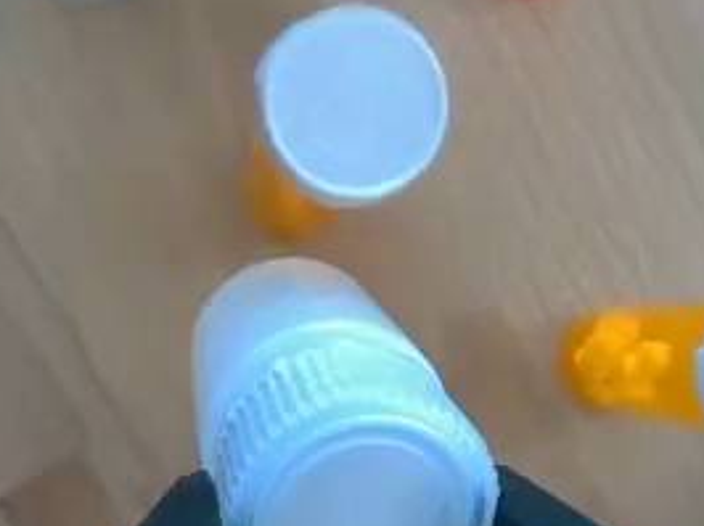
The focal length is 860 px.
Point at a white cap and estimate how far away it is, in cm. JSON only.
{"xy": [350, 80], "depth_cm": 11.6}
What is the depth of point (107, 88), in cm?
17.1
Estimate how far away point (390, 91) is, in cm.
11.6
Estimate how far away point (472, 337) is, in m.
0.181
